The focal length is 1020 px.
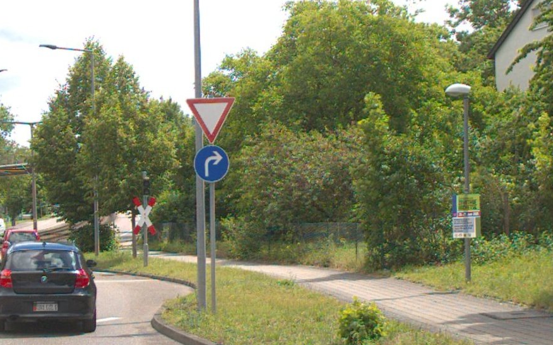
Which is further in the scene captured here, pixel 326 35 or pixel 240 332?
pixel 326 35

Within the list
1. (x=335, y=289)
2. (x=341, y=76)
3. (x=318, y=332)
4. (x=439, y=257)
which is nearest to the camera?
(x=318, y=332)

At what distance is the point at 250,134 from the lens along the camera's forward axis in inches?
1752

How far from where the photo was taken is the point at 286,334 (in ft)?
45.1

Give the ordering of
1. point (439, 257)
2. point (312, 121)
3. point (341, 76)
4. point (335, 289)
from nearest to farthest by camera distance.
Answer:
point (335, 289) → point (439, 257) → point (341, 76) → point (312, 121)

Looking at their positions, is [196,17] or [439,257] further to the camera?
[439,257]

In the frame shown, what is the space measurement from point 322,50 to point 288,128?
11.1 feet

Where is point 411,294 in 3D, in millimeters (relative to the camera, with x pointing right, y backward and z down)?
(2682, -20554, 2323)

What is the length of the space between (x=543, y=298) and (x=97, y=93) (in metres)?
33.6

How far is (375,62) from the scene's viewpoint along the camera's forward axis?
42.8 metres

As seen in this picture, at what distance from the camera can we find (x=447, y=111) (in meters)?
42.2

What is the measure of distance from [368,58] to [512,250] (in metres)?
18.5

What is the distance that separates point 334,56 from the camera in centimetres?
4324

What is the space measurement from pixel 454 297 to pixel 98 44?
32.7 m

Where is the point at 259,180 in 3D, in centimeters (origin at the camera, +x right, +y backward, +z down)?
(-61, -3532, 26)

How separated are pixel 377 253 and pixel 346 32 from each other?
17.1 m

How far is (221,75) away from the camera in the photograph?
4809 cm

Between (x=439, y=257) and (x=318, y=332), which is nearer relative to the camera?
(x=318, y=332)

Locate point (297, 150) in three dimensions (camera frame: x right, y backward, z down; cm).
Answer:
(73, -3638, -75)

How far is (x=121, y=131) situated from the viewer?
124ft

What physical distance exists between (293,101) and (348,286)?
2258 cm

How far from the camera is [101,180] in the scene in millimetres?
46067

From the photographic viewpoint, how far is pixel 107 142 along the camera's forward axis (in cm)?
3784
